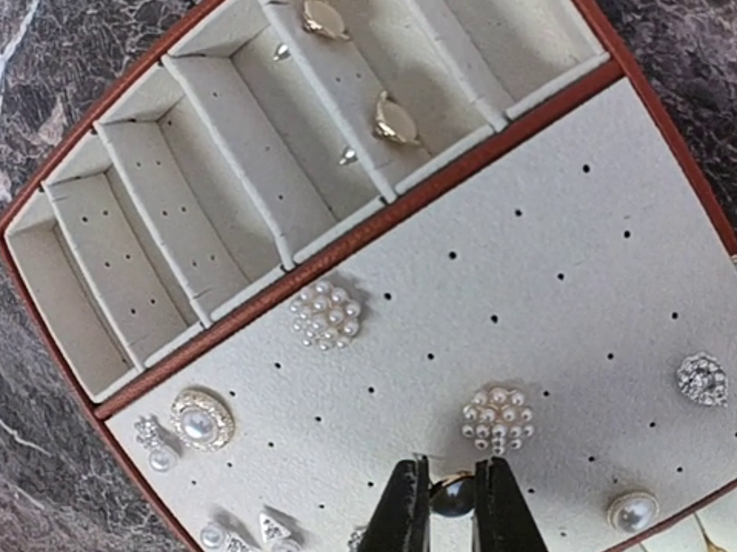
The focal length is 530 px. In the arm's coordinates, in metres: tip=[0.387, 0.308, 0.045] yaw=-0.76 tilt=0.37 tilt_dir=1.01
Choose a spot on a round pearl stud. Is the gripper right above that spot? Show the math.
Round pearl stud: pixel (633, 511)
Going straight down, the gripper lands at: (451, 476)
Error right in the picture ≈ 0.038 m
Error up in the picture ≈ -0.012 m
Picture right, in the arm's axes = (cos(yaw), sin(yaw)) = (cos(-0.76), sin(-0.76)) = (0.725, -0.689)
Picture up, in the arm's axes = (-sin(yaw), cos(yaw)) = (0.689, 0.725)
Move = error right × picture right + error up × picture up = 0.038 × (0.725, -0.689) + (-0.012) × (0.689, 0.725) = (0.019, -0.035) m
Goal = tip + move = (0.387, 0.308) + (0.019, -0.035) = (0.406, 0.273) m
Length of the move = √(0.019² + (-0.035)²) = 0.040 m
Lined up (within 0.02 m)? 0.040 ≥ 0.02, so no
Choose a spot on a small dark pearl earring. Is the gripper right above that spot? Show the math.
Small dark pearl earring: pixel (453, 492)
Going straight down, the gripper lands at: (451, 476)
Error right in the picture ≈ 0.000 m
Error up in the picture ≈ -0.003 m
Picture right, in the arm's axes = (cos(yaw), sin(yaw)) = (cos(-0.76), sin(-0.76)) = (0.725, -0.689)
Picture up, in the arm's axes = (-sin(yaw), cos(yaw)) = (0.689, 0.725)
Move = error right × picture right + error up × picture up = 0.000 × (0.725, -0.689) + (-0.003) × (0.689, 0.725) = (-0.002, -0.002) m
Goal = tip + move = (0.387, 0.308) + (-0.002, -0.002) = (0.385, 0.306) m
Length of the move = √((-0.002)² + (-0.002)²) = 0.003 m
Lined up (within 0.02 m)? 0.003 < 0.02, so yes
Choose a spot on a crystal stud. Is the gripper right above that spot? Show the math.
Crystal stud: pixel (702, 379)
Going straight down, the gripper lands at: (451, 476)
Error right in the picture ≈ 0.049 m
Error up in the picture ≈ 0.019 m
Picture right, in the arm's axes = (cos(yaw), sin(yaw)) = (cos(-0.76), sin(-0.76)) = (0.725, -0.689)
Picture up, in the arm's axes = (-sin(yaw), cos(yaw)) = (0.689, 0.725)
Move = error right × picture right + error up × picture up = 0.049 × (0.725, -0.689) + 0.019 × (0.689, 0.725) = (0.049, -0.020) m
Goal = tip + move = (0.387, 0.308) + (0.049, -0.020) = (0.436, 0.288) m
Length of the move = √(0.049² + (-0.020)²) = 0.053 m
Lined up (within 0.02 m)? 0.053 ≥ 0.02, so no
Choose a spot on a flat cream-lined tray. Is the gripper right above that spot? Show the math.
Flat cream-lined tray: pixel (586, 228)
Going straight down, the gripper lands at: (451, 476)
Error right in the picture ≈ 0.024 m
Error up in the picture ≈ 0.049 m
Picture right, in the arm's axes = (cos(yaw), sin(yaw)) = (cos(-0.76), sin(-0.76)) = (0.725, -0.689)
Picture up, in the arm's axes = (-sin(yaw), cos(yaw)) = (0.689, 0.725)
Move = error right × picture right + error up × picture up = 0.024 × (0.725, -0.689) + 0.049 × (0.689, 0.725) = (0.051, 0.019) m
Goal = tip + move = (0.387, 0.308) + (0.051, 0.019) = (0.438, 0.327) m
Length of the move = √(0.051² + 0.019²) = 0.054 m
Lined up (within 0.02 m)? 0.054 ≥ 0.02, so no
